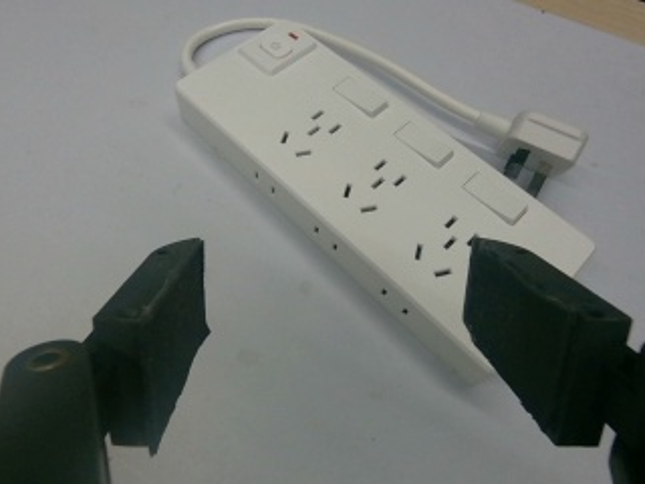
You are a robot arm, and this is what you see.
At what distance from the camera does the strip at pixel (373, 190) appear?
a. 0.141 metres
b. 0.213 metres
b
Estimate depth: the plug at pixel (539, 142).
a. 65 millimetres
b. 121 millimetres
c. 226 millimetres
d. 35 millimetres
c
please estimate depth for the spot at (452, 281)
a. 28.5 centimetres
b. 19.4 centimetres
b
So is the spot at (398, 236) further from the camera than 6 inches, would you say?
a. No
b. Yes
b
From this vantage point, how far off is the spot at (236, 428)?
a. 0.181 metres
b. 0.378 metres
a
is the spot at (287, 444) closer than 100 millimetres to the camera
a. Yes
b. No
b
